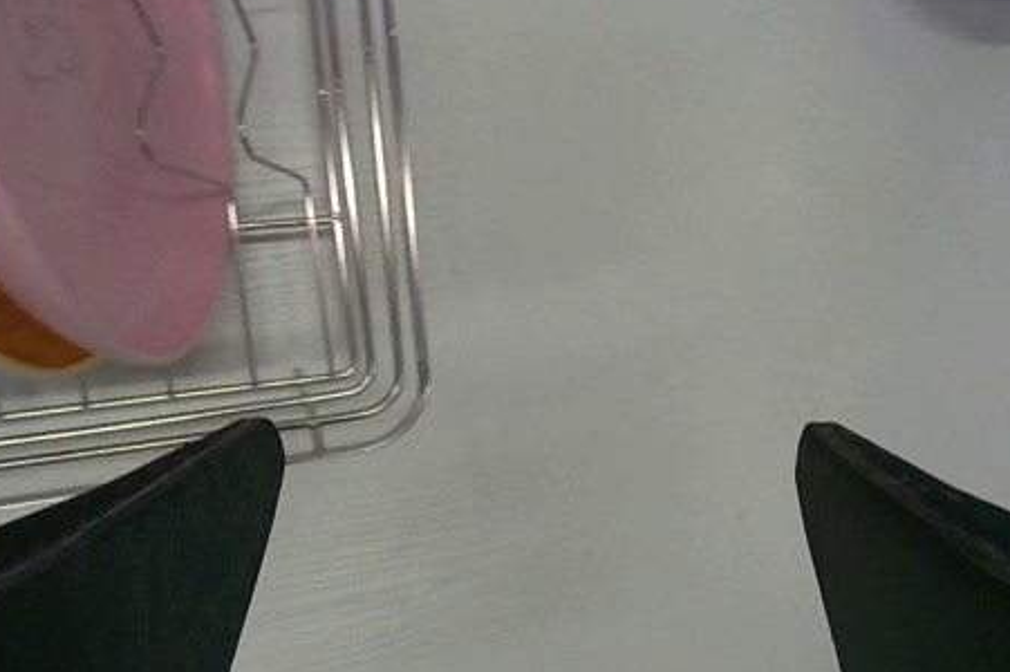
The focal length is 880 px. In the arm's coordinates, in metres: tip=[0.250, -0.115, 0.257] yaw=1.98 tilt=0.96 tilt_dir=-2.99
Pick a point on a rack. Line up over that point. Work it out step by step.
Rack: pixel (314, 346)
Going straight down, the gripper lands at: (363, 388)
Error right in the image ≈ -0.021 m
Error up in the image ≈ 0.018 m
Image right, in the arm's axes = (cos(yaw), sin(yaw)) = (cos(1.98), sin(1.98)) = (-0.398, 0.917)
Image up, in the arm's axes = (-sin(yaw), cos(yaw)) = (-0.917, -0.398)
Move = error right × image right + error up × image up = -0.021 × (-0.398, 0.917) + 0.018 × (-0.917, -0.398) = (-0.008, -0.026) m
New position = tip + move = (0.250, -0.115) + (-0.008, -0.026) = (0.242, -0.141) m
Distance to move = √((-0.008)² + (-0.026)²) = 0.027 m
Lined up to begin with (within 0.02 m)? 0.027 ≥ 0.02, so no
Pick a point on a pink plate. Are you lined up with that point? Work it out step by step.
Pink plate: pixel (39, 144)
Going straight down, the gripper lands at: (363, 388)
Error right in the image ≈ -0.093 m
Error up in the image ≈ 0.061 m
Image right, in the arm's axes = (cos(yaw), sin(yaw)) = (cos(1.98), sin(1.98)) = (-0.398, 0.917)
Image up, in the arm's axes = (-sin(yaw), cos(yaw)) = (-0.917, -0.398)
Move = error right × image right + error up × image up = -0.093 × (-0.398, 0.917) + 0.061 × (-0.917, -0.398) = (-0.019, -0.110) m
New position = tip + move = (0.250, -0.115) + (-0.019, -0.110) = (0.231, -0.225) m
Distance to move = √((-0.019)² + (-0.110)²) = 0.112 m
Lined up (within 0.02 m)? 0.112 ≥ 0.02, so no
